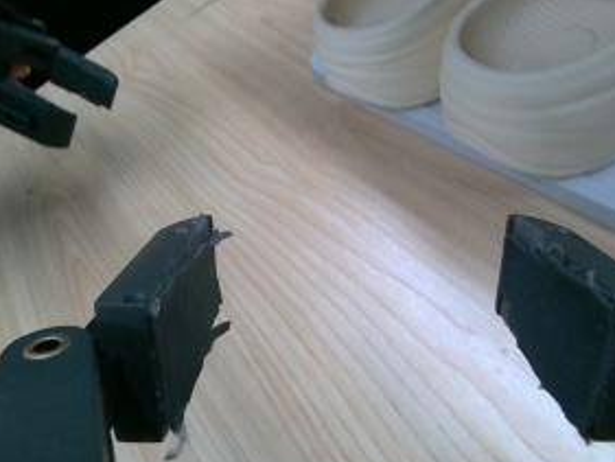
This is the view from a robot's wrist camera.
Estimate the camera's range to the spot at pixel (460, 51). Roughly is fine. 19 cm.
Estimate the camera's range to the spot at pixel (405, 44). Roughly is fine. 23 cm.
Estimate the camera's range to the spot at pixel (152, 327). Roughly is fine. 7 cm.
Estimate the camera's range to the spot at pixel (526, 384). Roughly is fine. 17 cm.
